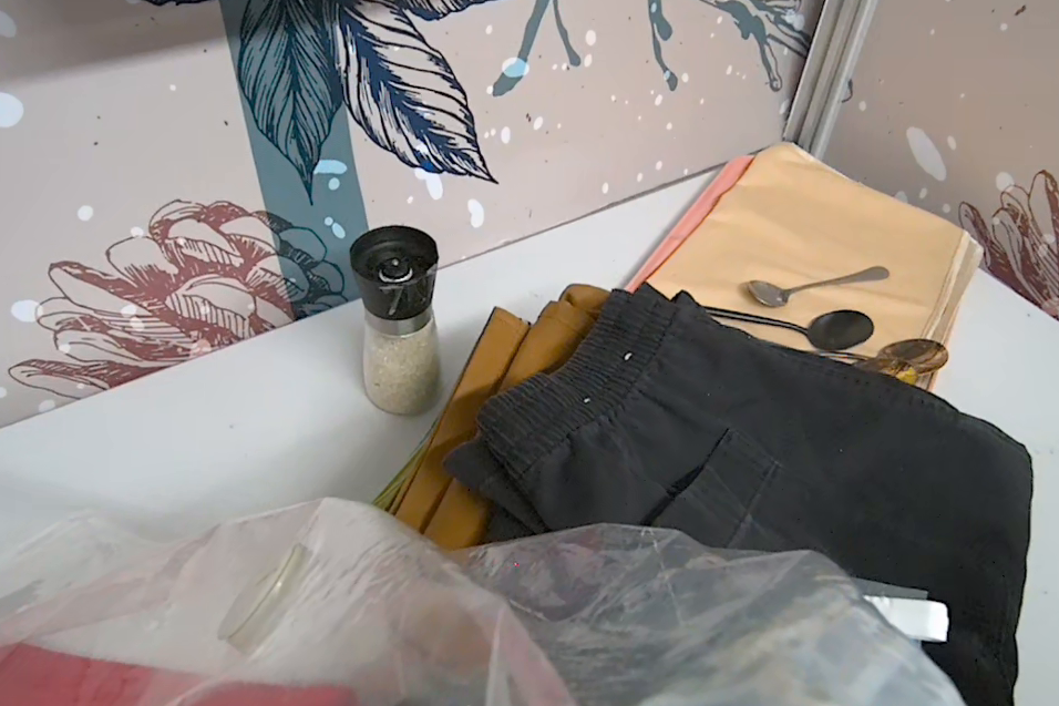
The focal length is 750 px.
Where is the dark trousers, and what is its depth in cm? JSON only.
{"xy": [731, 439], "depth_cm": 41.2}
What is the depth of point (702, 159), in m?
0.905
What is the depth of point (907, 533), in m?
0.388
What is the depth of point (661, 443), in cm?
40.4
